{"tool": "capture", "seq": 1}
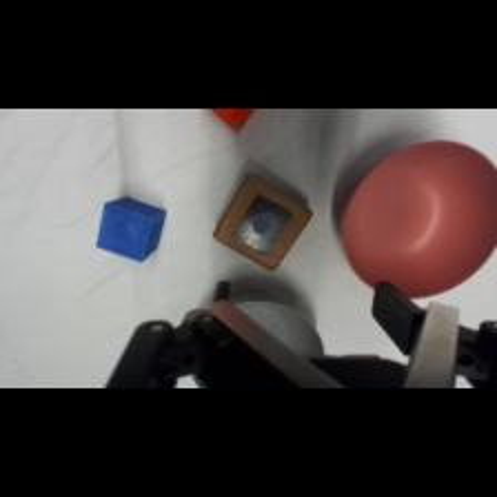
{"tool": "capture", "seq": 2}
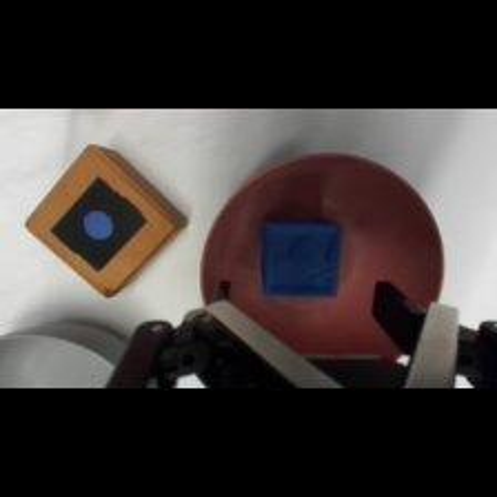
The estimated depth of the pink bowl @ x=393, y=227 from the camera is 213 mm.
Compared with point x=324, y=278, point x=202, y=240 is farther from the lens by 59 mm.
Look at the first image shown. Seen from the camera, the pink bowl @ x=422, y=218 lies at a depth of 341 mm.
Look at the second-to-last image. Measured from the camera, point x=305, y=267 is 370 mm away.
